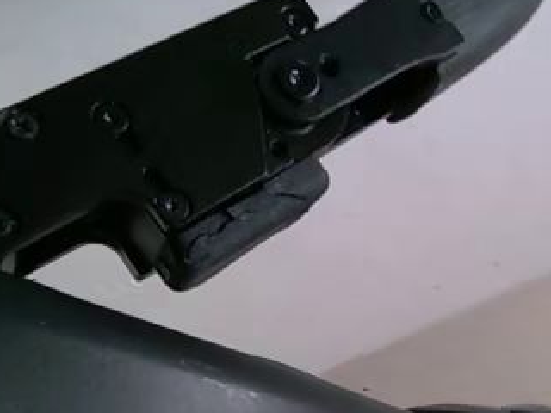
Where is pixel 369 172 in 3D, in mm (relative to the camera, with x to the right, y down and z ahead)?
(57, -20, 408)

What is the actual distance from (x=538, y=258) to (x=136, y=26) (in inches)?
15.78

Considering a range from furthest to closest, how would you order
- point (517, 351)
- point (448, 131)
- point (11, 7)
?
point (517, 351) > point (448, 131) > point (11, 7)

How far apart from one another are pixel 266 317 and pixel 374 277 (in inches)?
3.40

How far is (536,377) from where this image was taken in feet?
1.76

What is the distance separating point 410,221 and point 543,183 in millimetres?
100

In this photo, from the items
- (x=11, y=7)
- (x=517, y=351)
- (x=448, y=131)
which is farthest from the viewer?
(x=517, y=351)

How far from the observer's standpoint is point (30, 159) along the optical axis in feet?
0.26

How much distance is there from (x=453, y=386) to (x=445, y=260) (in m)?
0.12

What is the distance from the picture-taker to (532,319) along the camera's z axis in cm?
55.7

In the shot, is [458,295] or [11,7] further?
[458,295]

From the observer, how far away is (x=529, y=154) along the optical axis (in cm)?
43.1

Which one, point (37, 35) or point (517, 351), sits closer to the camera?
point (37, 35)

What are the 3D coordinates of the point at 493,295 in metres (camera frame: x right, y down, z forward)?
(0.193, 0.078, 0.578)

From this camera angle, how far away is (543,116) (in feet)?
1.33

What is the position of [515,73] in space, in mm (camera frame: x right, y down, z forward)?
(134, -75, 369)

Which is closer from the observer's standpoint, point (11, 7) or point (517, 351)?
point (11, 7)

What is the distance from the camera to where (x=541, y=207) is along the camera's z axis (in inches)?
19.08

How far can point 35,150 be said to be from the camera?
0.08 m

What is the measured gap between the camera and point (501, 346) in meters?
0.56

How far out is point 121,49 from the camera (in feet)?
0.98

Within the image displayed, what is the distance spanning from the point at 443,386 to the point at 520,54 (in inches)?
12.31
